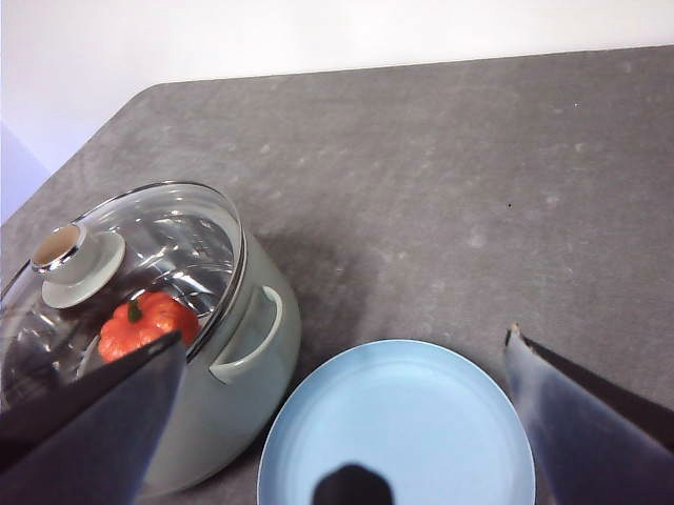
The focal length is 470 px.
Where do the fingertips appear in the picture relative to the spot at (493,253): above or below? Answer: below
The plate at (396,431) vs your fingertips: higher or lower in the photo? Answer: lower
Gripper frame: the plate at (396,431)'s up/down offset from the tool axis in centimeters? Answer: down 19.9 cm
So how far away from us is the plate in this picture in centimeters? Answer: 37.8 cm
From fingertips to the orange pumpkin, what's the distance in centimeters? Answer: 30.2 cm
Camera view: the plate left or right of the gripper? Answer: right
